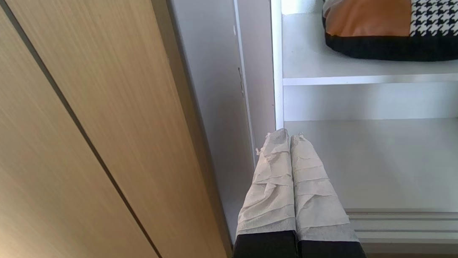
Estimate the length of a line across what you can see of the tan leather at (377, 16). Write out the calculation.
True size: about 16.6 cm
Endpoints: (326, 16), (411, 16)
Size in the image = 411 - 326 = 85 px
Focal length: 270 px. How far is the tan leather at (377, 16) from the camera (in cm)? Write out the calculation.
Depth = focal length * true size / size in the image = 270 * 16.6 / 85 = 52.7 cm
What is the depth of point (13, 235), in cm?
60.7
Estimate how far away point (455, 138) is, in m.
1.03
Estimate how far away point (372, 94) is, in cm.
107.8
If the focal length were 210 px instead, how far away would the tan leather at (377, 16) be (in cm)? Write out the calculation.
Depth = focal length * true size / size in the image = 210 * 16.6 / 85 = 41.0 cm
